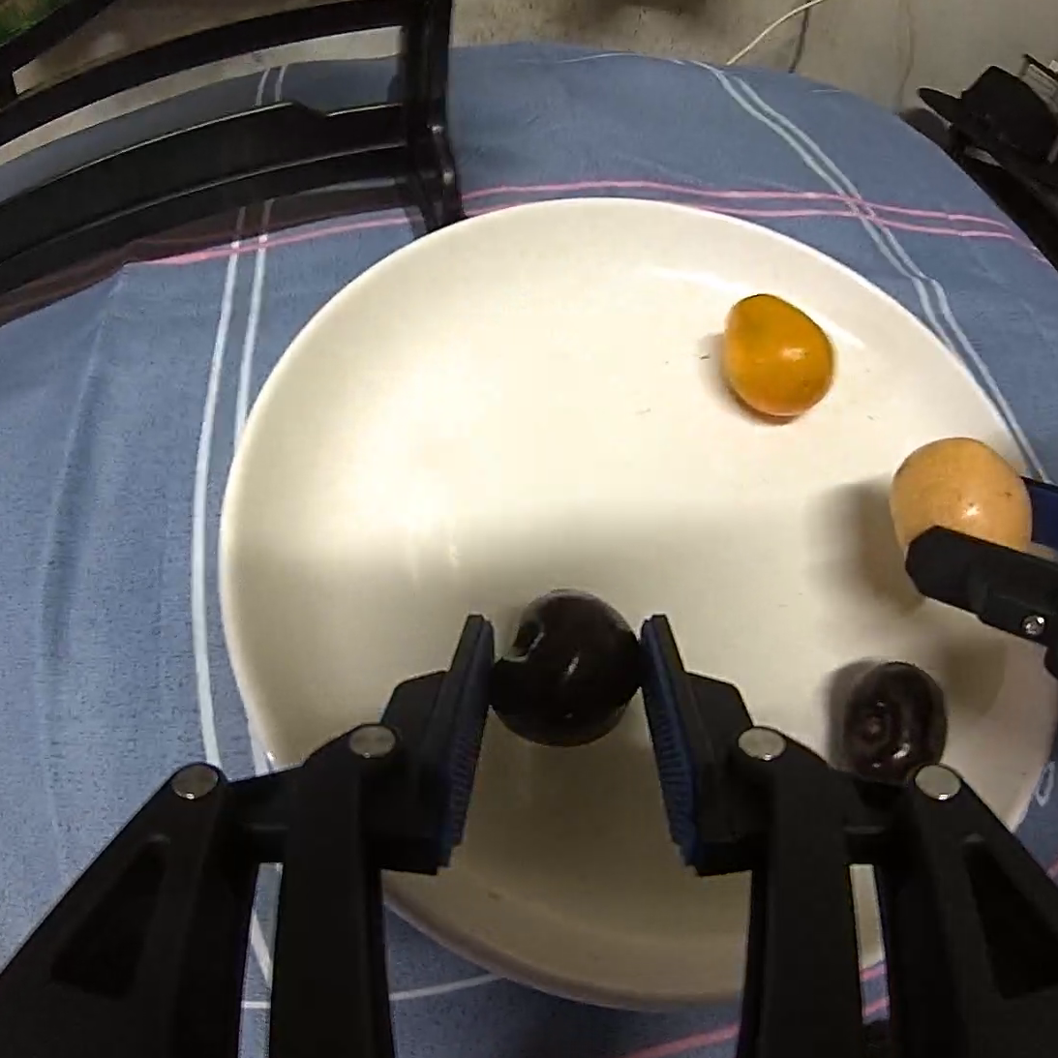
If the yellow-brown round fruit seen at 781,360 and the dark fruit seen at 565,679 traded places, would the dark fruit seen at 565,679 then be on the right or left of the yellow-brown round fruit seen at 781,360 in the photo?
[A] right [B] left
A
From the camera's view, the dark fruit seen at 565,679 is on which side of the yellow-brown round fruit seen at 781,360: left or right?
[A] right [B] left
B
